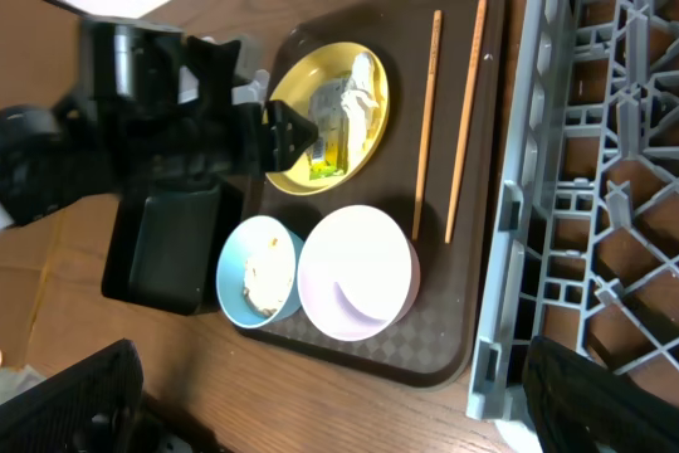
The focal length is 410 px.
Operator: Let me know the depth of the wooden chopstick at (469,96). No need to be exact.
Robot: About 373 mm
Operator: Find how much the wooden chopstick at (469,96) is above or below the end effector axis, per the wrist camera. No need to be exact.
Robot: Up: 23 mm
Operator: sideways offset the wooden chopstick at (469,96) vs gripper
No need to be exact.
Robot: Right: 131 mm
